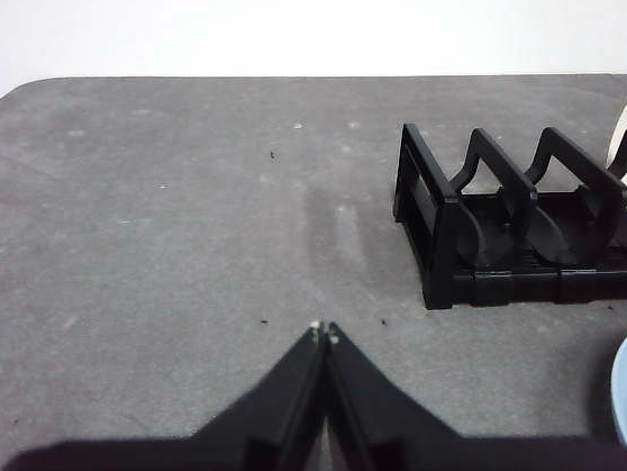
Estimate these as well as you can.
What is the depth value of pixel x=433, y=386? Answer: around 27 cm
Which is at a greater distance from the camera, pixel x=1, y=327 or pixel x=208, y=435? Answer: pixel x=1, y=327
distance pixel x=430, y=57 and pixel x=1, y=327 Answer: around 65 cm
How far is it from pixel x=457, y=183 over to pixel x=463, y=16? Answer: around 44 cm
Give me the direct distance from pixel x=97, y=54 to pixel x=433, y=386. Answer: around 67 cm
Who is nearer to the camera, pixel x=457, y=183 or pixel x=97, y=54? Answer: pixel x=457, y=183
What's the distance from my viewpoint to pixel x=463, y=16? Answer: around 72 cm
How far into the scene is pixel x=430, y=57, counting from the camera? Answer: around 75 cm
